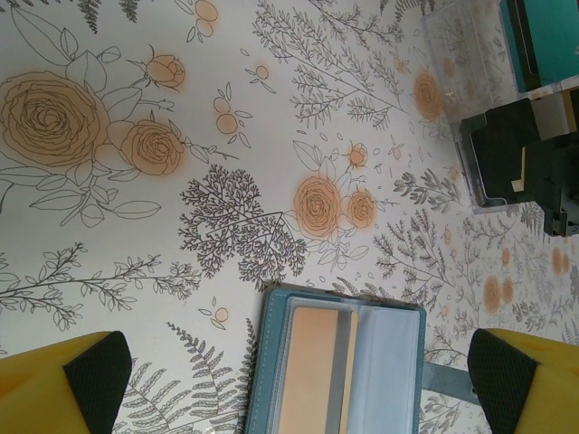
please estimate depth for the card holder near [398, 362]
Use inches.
10.1

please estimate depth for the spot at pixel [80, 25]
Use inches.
6.0

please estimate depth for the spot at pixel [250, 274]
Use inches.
7.7

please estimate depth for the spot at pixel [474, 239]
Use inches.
14.1

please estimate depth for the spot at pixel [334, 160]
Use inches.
9.5

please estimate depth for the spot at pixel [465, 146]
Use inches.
13.8

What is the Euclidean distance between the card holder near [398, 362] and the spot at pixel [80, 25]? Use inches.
10.8

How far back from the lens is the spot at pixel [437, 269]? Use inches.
12.3

